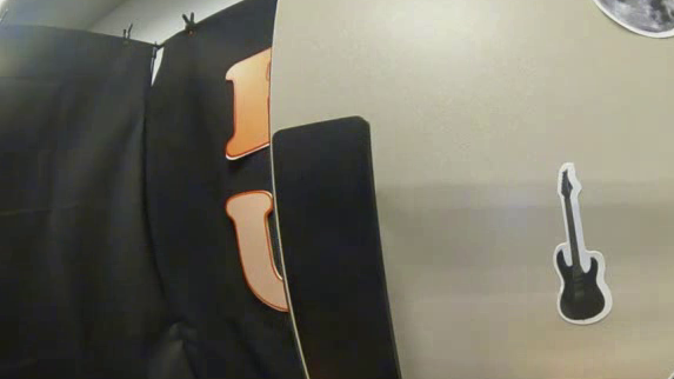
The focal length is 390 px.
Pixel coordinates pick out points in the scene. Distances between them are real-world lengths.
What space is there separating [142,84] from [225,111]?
0.414 m

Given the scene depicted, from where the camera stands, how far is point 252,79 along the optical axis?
854 mm

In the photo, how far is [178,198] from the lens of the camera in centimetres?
89.8

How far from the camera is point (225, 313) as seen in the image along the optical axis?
2.656 ft

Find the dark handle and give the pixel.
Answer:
(344, 294)

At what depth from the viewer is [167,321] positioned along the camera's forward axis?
851mm

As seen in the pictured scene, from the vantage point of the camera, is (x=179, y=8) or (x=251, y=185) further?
(x=179, y=8)

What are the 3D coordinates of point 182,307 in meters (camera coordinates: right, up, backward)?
(-0.393, -0.301, -0.852)

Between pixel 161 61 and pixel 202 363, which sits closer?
pixel 202 363

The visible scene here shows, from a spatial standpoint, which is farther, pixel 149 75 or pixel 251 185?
pixel 149 75

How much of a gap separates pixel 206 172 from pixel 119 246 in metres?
0.308

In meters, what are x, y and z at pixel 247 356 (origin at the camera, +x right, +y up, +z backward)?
(-0.223, -0.408, -0.779)

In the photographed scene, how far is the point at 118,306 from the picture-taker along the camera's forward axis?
788mm

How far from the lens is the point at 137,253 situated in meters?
0.873

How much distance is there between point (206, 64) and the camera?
0.945 metres

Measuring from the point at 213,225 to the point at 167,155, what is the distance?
0.888ft

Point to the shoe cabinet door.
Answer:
[598,167]

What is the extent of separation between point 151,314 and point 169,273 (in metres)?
0.127

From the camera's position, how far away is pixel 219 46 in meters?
0.938
